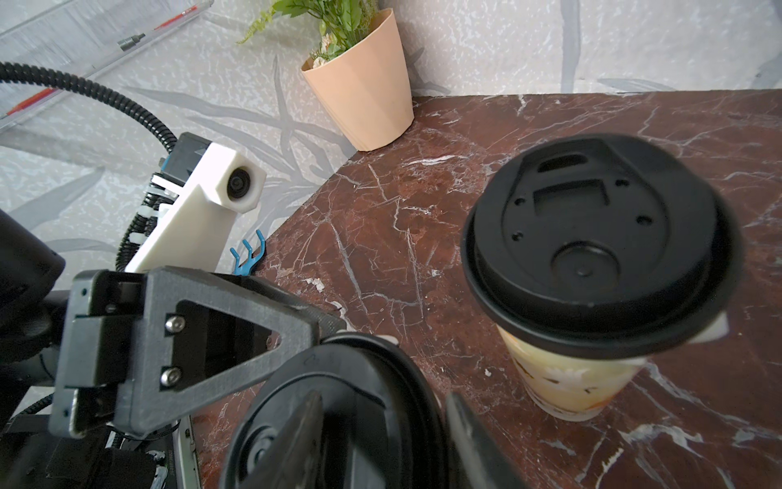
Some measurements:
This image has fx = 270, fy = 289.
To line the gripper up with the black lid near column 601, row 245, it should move 0.07 metres to the right and 0.05 metres up.
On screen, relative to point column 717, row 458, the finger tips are higher.
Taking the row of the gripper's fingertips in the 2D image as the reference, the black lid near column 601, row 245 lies above it.
